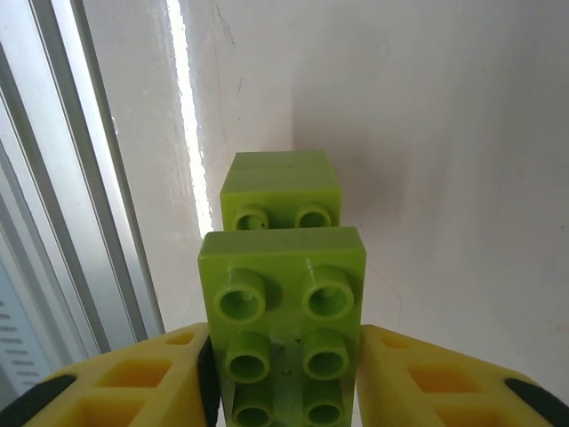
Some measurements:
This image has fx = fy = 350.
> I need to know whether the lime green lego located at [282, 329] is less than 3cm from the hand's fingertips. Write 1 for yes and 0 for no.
1
